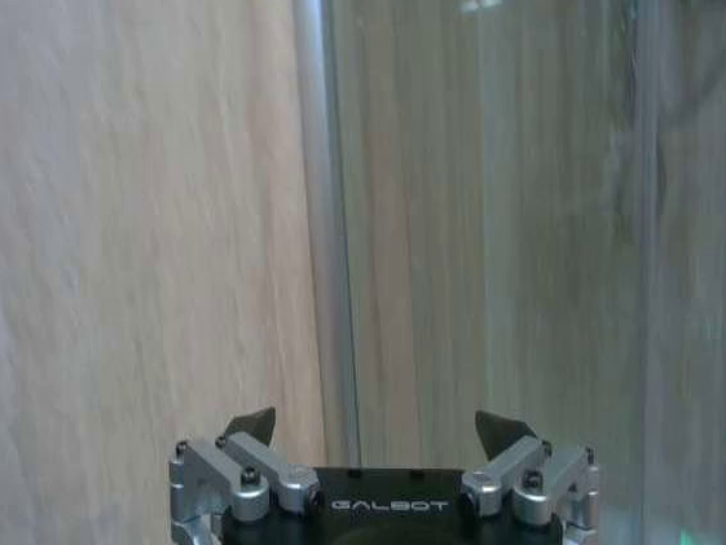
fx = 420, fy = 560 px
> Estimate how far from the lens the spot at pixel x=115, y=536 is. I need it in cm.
34.0cm
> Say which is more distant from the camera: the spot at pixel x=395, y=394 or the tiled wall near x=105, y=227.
The spot at pixel x=395, y=394
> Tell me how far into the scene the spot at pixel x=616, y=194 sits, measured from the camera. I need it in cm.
40.5cm
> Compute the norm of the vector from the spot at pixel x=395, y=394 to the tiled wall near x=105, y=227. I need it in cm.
35.2cm
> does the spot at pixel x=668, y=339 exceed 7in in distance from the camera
Yes
